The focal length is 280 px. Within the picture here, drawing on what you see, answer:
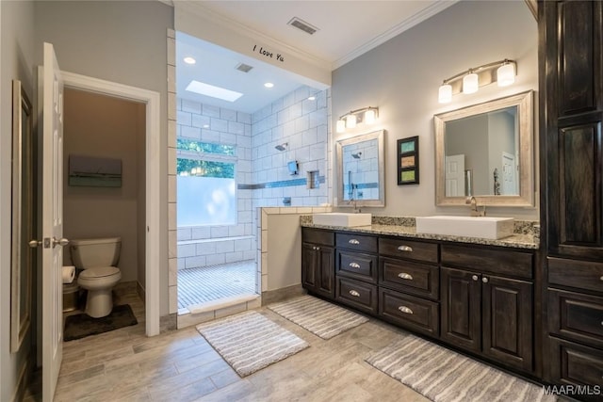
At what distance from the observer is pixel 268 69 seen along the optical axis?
322 cm

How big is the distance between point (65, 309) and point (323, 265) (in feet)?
8.90

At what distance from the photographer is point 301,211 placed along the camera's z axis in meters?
3.38

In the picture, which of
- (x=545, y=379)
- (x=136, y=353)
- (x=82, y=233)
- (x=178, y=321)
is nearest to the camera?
(x=545, y=379)

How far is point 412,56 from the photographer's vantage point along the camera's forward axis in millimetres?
2838

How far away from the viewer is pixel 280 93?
459 centimetres

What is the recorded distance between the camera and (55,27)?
2.02 metres

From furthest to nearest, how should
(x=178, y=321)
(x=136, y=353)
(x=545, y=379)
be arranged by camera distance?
(x=178, y=321)
(x=136, y=353)
(x=545, y=379)

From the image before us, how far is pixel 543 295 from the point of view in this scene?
5.33ft

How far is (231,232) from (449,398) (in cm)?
451

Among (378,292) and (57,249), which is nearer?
(57,249)

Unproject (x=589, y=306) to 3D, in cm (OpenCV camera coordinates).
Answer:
(151, 55, 147)

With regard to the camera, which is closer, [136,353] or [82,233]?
[136,353]

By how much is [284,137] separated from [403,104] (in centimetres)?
225

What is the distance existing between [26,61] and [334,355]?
283cm

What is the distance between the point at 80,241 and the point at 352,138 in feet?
10.6

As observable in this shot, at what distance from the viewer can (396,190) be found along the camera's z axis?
9.83 feet

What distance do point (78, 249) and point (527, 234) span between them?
4.10 meters

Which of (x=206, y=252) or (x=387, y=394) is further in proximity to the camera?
(x=206, y=252)

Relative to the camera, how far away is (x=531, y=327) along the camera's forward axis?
167 centimetres

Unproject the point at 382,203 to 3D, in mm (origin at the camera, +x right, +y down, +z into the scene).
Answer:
(902, 31, 3096)

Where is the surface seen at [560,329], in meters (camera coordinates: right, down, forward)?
(1.44, 0.71, 1.56)

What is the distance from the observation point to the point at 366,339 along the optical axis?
7.48 ft
